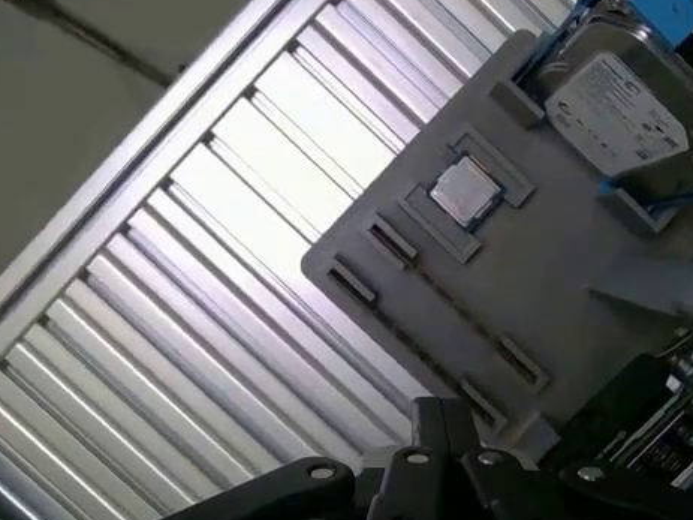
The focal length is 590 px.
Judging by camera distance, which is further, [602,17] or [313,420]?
[313,420]

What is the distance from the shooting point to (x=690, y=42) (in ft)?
0.683

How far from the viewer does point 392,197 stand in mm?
361

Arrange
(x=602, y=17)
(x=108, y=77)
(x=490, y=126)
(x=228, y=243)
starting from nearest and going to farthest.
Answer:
(x=602, y=17), (x=490, y=126), (x=228, y=243), (x=108, y=77)

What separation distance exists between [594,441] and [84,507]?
0.327 metres

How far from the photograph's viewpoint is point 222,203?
0.382m

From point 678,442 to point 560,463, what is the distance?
0.086 metres

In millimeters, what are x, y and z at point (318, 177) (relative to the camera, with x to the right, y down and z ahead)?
(-17, -52, 375)

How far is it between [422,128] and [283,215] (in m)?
0.103

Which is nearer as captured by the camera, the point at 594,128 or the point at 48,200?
the point at 594,128

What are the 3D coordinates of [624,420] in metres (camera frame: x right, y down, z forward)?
(0.143, 0.082, 0.291)

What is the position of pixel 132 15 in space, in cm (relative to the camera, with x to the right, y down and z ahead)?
(-39.8, -45.6, 113.5)

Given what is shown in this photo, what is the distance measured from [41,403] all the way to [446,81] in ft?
1.095

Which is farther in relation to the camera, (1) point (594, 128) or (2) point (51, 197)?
(2) point (51, 197)

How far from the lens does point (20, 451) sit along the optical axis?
15.91 inches

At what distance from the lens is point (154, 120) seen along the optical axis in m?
0.378

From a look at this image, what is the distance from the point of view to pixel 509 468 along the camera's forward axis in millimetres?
107

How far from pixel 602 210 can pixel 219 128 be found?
0.244m

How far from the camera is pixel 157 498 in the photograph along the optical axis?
39.8 centimetres

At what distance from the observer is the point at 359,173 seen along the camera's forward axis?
1.221ft

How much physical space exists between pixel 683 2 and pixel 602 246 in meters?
0.178

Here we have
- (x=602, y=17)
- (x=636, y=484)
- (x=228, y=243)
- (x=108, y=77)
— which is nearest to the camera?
(x=636, y=484)

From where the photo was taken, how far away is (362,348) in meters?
0.378
